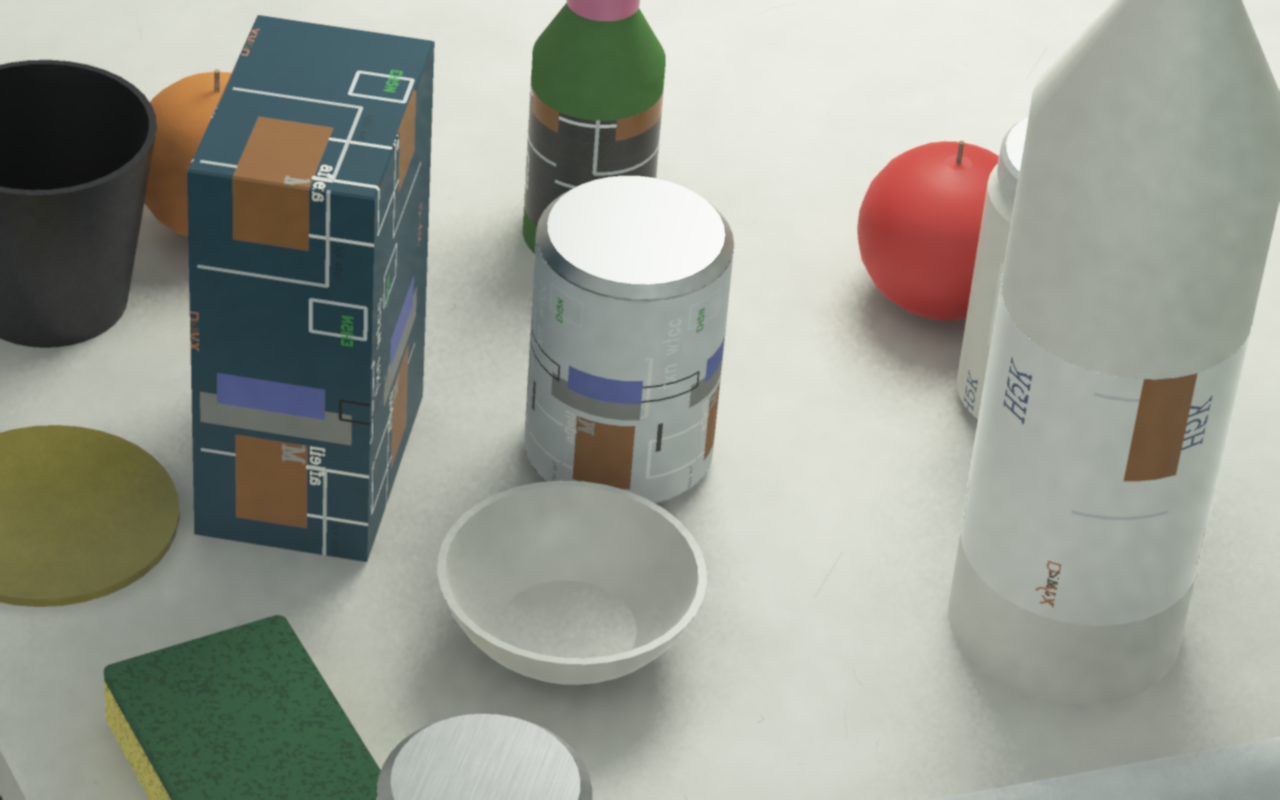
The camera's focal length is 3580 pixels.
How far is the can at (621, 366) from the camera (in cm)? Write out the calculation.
Real span ≈ 11.8 cm
Edge pixels: (610, 485), (641, 177)
Span in pixels = sqrt((641 - 610)^2 + (485 - 177)^2) = 310 px
Distance from the camera = focal length * real span / span in pixels = 3580 * 11.8 / 310 = 136.3 cm
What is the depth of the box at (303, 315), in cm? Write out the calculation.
Real span ≈ 19.7 cm
Edge pixels: (296, 550), (313, 23)
Span in pixels = sqrt((313 - 296)^2 + (550 - 23)^2) = 527 px
Distance from the camera = focal length * real span / span in pixels = 3580 * 19.7 / 527 = 133.8 cm
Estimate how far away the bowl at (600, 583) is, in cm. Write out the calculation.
Real span ≈ 9.7 cm
Edge pixels: (439, 583), (706, 583)
Span in pixels = 706 - 439 = 267 px
Distance from the camera = focal length * real span / span in pixels = 3580 * 9.7 / 267 = 130.1 cm
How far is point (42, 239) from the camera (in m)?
1.384
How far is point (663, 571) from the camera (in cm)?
132.8
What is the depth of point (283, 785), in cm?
121.9
